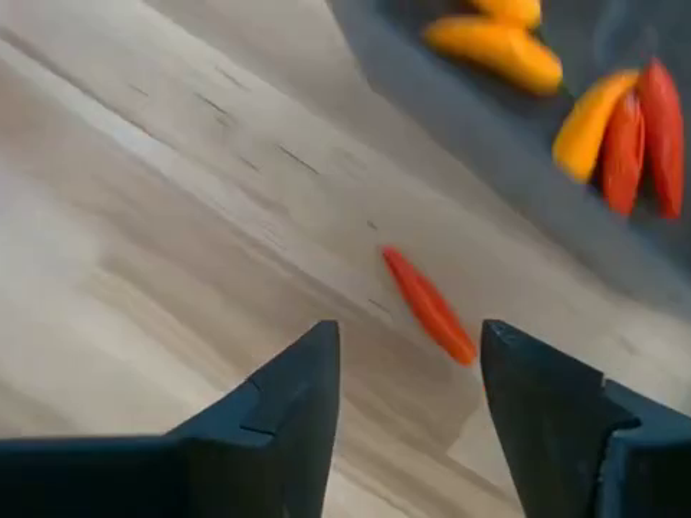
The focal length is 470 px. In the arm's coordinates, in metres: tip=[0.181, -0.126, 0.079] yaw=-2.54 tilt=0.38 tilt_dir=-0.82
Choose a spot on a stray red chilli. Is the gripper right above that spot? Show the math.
Stray red chilli: pixel (428, 305)
Going straight down, the gripper lands at: (415, 310)
Error right in the picture ≈ 0.005 m
Error up in the picture ≈ 0.002 m
Picture right, in the arm's axes = (cos(yaw), sin(yaw)) = (cos(-2.54), sin(-2.54)) = (-0.824, -0.566)
Picture up, in the arm's axes = (-sin(yaw), cos(yaw)) = (0.566, -0.824)
Move = error right * picture right + error up * picture up = 0.005 * (-0.824, -0.566) + 0.002 * (0.566, -0.824) = (-0.003, -0.004) m
Target = tip + move = (0.181, -0.126) + (-0.003, -0.004) = (0.178, -0.130) m
Distance to move = sqrt((-0.003)^2 + (-0.004)^2) = 0.005 m
Lined up (within 0.02 m)? 0.005 < 0.02, so yes
